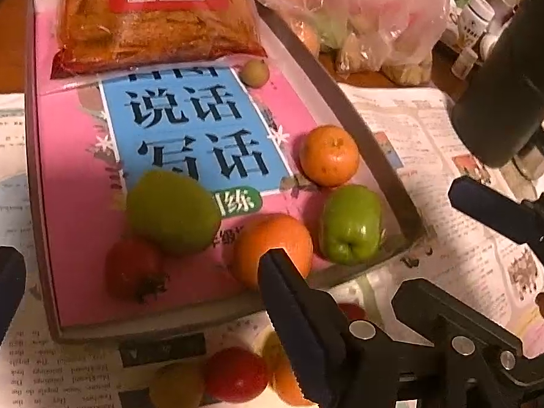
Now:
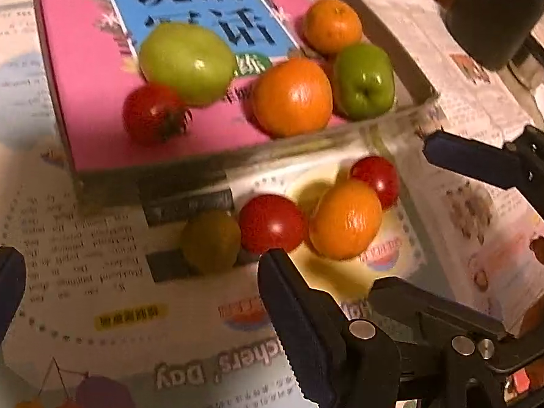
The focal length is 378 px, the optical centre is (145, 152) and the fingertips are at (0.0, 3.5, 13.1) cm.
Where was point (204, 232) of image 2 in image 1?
[171, 381]
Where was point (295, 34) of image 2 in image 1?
[291, 160]
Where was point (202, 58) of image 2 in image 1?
[185, 212]
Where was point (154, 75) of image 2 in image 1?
[137, 228]
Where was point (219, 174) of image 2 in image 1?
[192, 324]
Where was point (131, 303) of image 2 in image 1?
out of view
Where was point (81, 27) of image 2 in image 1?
[74, 153]
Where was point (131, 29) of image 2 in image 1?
[124, 157]
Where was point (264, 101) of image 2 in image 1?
[246, 251]
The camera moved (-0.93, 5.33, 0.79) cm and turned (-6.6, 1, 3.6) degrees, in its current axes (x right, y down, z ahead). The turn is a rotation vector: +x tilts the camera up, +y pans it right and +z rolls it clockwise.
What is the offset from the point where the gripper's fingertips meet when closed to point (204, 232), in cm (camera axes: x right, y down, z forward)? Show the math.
Match in image 1: (171, 381)
Lens distortion: too large to triangulate
Depth ≈ 14.8 cm
Right of the camera = (x - centre x) · depth / focal length = (204 - 145) · 14.8 / 378 = 2.3 cm
Down from the camera = (y - centre y) · depth / focal length = (232 - 152) · 14.8 / 378 = 3.1 cm
From the fingertips = (right, down, depth) - fingertips = (2.3, 3.1, 14.8) - (0.0, 3.5, 13.1) = (2.3, -0.4, 1.7) cm
If I closed now, would that point be between the fingertips? no
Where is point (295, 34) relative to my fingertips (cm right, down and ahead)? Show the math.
Match in image 1: (291, 160)
Lens distortion: too large to triangulate
Depth ≈ 24.4 cm
Right of the camera ≈ 10.6 cm
Down from the camera ≈ -8.4 cm
From the fingertips = (right, down, depth) - fingertips = (10.6, -8.4, 24.4) - (0.0, 3.5, 13.1) = (10.6, -11.9, 11.3) cm
If I closed now, would that point be between the fingertips? no
